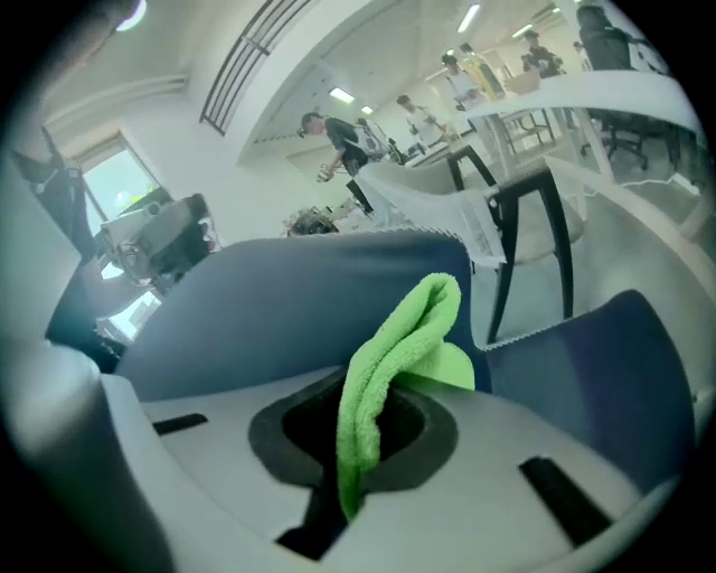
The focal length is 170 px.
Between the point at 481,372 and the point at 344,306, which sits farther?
the point at 481,372

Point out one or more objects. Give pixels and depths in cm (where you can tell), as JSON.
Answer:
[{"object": "blue backrest", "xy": [280, 301]}, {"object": "green cloth", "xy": [385, 368], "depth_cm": 7.6}]

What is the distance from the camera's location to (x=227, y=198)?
6.188ft

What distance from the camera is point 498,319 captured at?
44.7 cm

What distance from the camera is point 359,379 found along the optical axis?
76 millimetres

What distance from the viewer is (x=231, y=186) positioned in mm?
1930

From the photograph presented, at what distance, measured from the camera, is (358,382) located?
7.6 centimetres

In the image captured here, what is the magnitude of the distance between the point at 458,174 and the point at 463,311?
64.9cm

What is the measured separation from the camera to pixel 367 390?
0.251 feet

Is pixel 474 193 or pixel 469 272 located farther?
pixel 474 193

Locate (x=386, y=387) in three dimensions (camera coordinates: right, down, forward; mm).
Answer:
(15, 53, 76)

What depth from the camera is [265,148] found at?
2.417 metres

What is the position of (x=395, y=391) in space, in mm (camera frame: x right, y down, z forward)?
(18, 52, 72)

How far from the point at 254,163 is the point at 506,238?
3.431 metres

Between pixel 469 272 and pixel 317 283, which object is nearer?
pixel 317 283

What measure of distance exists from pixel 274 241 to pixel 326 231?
1.949m

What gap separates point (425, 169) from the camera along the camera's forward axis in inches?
21.23

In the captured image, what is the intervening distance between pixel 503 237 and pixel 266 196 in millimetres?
3040
